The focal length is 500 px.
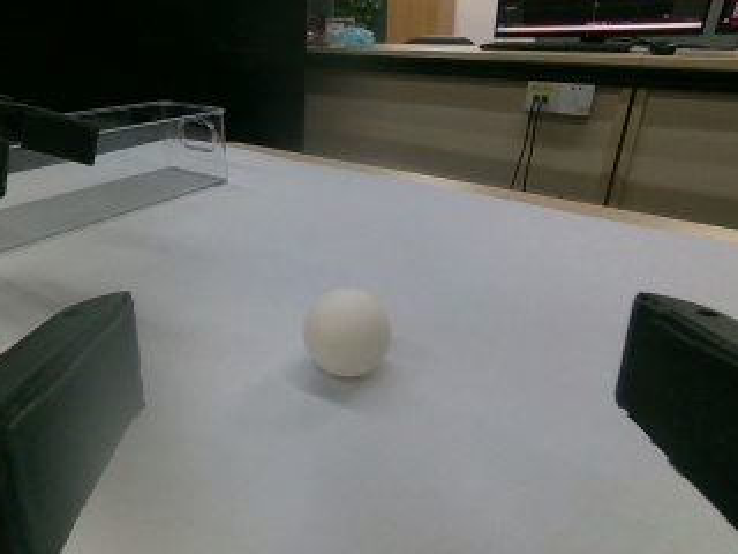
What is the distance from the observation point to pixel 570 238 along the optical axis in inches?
15.43

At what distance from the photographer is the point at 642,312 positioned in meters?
0.088

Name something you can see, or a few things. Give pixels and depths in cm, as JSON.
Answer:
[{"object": "tray", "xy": [74, 183], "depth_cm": 36.8}, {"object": "ball", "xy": [347, 333], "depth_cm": 21.6}, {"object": "wall socket", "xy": [561, 98], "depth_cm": 142.4}]

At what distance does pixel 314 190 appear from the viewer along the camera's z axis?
1.596 feet

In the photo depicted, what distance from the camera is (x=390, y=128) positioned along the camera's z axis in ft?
5.742

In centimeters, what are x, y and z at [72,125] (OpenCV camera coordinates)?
(-16.3, -8.3, 26.2)

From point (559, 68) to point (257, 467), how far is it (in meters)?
1.490

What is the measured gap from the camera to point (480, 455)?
0.196 meters

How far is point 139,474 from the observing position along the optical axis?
180mm

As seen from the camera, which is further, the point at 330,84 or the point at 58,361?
the point at 330,84

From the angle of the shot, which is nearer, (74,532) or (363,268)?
(74,532)

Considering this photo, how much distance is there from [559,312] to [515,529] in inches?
6.02

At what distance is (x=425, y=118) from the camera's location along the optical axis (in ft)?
5.483

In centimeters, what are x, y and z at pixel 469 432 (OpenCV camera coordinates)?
(4.0, 6.3, 20.7)

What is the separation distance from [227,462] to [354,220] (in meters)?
0.262

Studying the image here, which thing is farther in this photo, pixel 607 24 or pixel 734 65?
pixel 607 24

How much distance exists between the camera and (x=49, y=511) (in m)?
0.059

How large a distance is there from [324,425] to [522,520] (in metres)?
0.081
